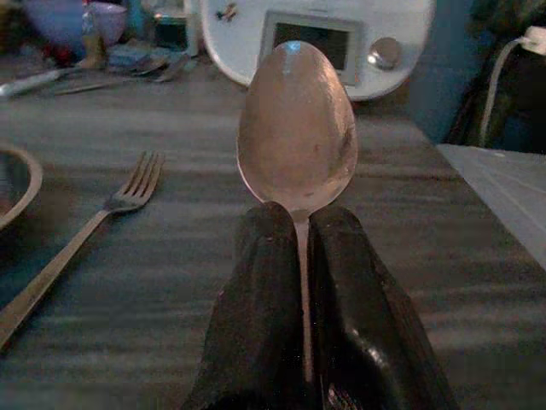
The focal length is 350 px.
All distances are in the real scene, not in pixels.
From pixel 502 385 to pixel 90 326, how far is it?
0.19 m

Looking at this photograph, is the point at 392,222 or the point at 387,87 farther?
the point at 387,87

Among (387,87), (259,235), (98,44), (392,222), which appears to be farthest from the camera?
(98,44)

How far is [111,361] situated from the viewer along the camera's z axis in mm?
147

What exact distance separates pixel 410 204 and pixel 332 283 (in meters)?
0.23

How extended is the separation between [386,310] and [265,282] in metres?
0.02

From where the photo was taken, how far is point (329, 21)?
41.7cm

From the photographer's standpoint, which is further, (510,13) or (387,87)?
(510,13)

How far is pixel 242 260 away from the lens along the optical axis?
0.240ft

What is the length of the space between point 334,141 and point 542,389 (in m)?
0.14

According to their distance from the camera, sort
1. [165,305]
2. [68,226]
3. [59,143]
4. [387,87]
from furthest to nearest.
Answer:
[387,87] > [59,143] > [68,226] > [165,305]

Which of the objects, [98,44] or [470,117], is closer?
[98,44]

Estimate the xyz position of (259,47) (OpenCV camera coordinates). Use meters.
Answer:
(-0.014, -0.188, 0.425)

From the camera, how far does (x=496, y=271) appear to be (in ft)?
0.70

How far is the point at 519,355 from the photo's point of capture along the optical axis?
0.16 meters

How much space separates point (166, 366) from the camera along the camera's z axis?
0.15 metres

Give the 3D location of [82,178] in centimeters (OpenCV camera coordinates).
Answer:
(-14.7, -1.6, 26.8)

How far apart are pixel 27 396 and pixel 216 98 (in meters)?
0.37

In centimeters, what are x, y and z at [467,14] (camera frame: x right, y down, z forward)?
(34.2, -32.0, 59.3)

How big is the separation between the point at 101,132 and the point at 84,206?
0.13 m

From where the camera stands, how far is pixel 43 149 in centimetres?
30.2

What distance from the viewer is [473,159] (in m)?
0.37

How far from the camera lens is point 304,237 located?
100 mm
